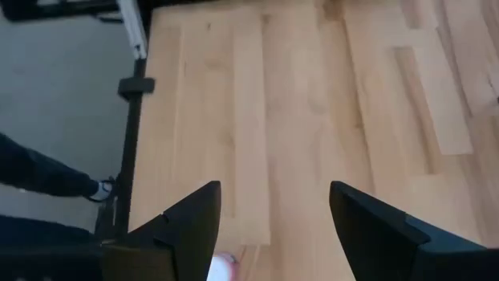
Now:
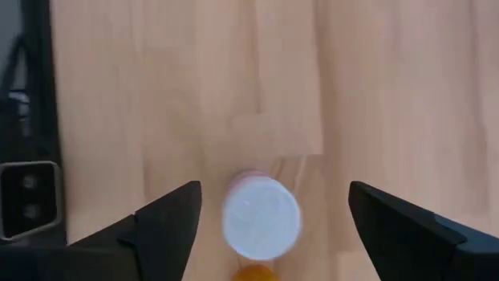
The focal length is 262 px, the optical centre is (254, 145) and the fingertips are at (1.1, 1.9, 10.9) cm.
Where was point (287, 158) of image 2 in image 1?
[248, 247]
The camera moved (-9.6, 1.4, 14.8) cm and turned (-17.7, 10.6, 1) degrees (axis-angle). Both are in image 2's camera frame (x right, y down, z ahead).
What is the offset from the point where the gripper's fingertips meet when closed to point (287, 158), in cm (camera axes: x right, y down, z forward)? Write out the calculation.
Match in image 1: (248, 247)
Lens distortion: small
With the camera's turn undone = (248, 247) rotated by (17.7, -10.6, -1) degrees = (201, 163)
Disparity in x = 201 - 287 = -86 px
Pixels from centre = 201 - 254 = -53 px
Depth = (focal length · move right - pixels from centre · move ahead) / disparity = (262 · (-9.6) - (-53) · 14.8) / (-86) = (-2515.2 - (-784.4)) / (-86) = -1730.8 / (-86) = 20.1 cm
Right of the camera = (x - centre x) · depth / focal length = (287 - 254) · 20.1 / 262 = 2.5 cm
Down from the camera = (y - centre y) · depth / focal length = (158 - 145) · 20.1 / 262 = 1.0 cm
Offset = (right, down, depth) - fingertips = (2.5, 1.0, 20.1) - (1.1, 1.9, 10.9) = (1.4, -0.9, 9.2) cm
Between the fingers? no
